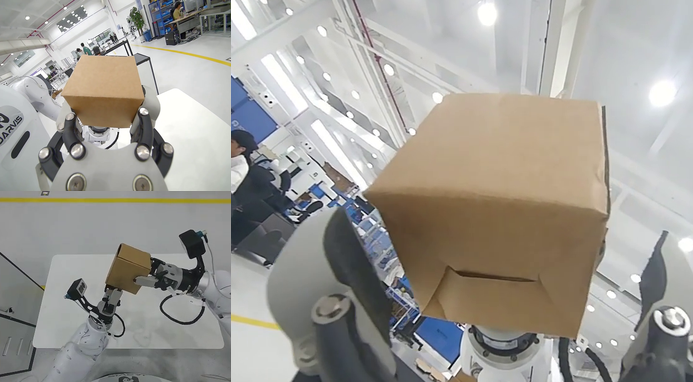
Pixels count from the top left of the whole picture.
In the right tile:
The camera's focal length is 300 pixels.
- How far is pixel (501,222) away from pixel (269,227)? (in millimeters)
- Close to 4879 millimeters.
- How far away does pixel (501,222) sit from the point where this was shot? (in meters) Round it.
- Around 0.09 meters.
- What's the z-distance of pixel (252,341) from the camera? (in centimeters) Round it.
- Close to 245 centimeters.
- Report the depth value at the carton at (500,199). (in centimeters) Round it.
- It's roughly 9 centimeters from the lens.
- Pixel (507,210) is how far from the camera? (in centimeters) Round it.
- 9 centimeters, roughly.
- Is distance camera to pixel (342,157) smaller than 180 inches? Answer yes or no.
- No
